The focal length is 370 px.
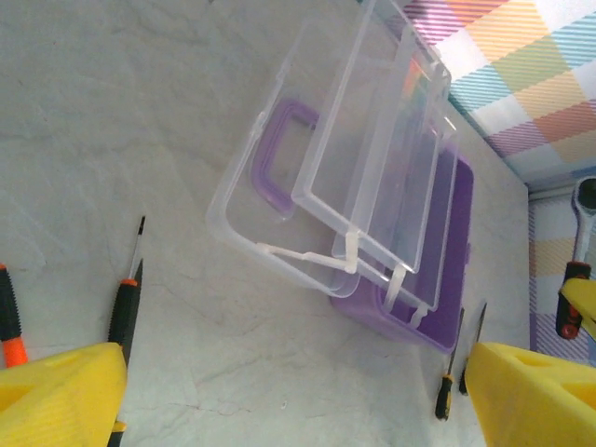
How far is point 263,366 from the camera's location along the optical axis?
1.106 ft

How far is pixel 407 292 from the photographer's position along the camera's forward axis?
0.332 meters

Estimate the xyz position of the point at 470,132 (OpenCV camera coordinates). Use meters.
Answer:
(0.344, -0.178, 0.702)

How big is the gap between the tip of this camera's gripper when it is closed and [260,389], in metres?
0.267

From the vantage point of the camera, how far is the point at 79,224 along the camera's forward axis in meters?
0.261

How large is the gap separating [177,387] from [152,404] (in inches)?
0.83

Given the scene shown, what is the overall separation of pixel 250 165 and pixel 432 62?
21.9cm

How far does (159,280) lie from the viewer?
0.291 metres

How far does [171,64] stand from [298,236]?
0.203 meters

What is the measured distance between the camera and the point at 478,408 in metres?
0.089

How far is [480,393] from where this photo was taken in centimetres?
8.7

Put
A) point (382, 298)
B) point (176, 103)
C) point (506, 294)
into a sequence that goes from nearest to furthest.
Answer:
point (176, 103), point (382, 298), point (506, 294)

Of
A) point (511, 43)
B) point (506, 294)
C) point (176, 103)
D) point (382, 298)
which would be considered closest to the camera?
point (176, 103)

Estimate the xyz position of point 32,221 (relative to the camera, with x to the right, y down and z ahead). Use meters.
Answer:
(-0.175, -0.002, 0.243)

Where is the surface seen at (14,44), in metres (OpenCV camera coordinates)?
(-0.194, -0.126, 0.253)

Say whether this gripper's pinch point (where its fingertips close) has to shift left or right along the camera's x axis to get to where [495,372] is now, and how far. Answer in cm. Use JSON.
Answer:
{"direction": "right", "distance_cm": 4.5}

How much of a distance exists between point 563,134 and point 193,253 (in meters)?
0.770

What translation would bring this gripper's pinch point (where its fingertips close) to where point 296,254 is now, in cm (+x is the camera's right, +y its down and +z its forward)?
(0.3, -1.0, 21.9)

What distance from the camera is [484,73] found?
62.6 cm

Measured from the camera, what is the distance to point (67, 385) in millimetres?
71

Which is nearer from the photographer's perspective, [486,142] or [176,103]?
[176,103]

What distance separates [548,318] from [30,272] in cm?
93.0

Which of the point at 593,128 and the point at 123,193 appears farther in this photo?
the point at 593,128

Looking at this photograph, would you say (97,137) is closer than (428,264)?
Yes

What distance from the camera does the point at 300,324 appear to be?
371 mm

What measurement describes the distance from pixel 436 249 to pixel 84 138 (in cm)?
33.3

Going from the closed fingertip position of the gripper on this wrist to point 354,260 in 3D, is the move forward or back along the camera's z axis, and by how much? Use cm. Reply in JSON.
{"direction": "forward", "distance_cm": 19.8}
